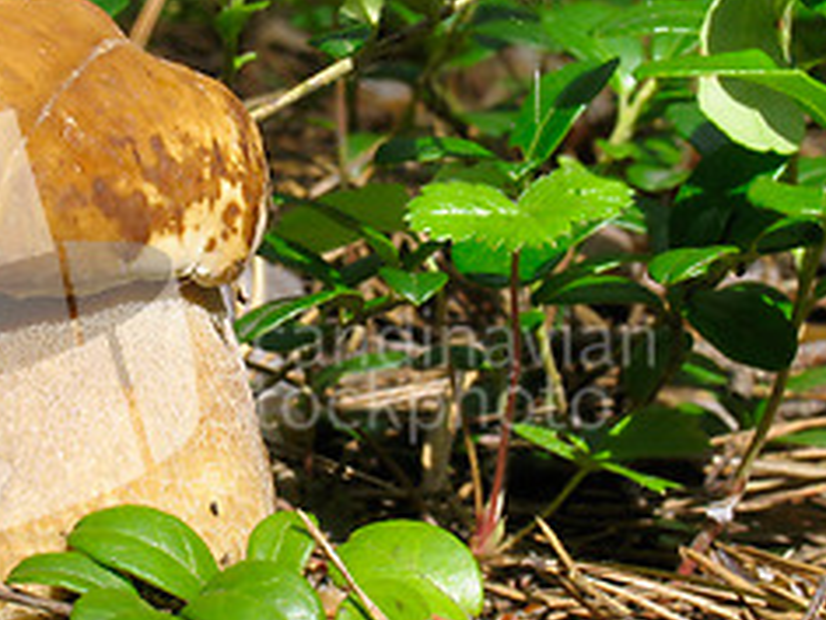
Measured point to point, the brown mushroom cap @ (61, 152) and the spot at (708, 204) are 11.1 cm apart.
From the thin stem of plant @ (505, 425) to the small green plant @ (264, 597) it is 7.1 cm.
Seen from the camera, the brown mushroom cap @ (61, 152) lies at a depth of 24.5 cm.
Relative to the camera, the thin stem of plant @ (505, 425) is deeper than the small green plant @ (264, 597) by 5.5 cm.
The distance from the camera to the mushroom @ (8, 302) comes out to 26.0 cm.
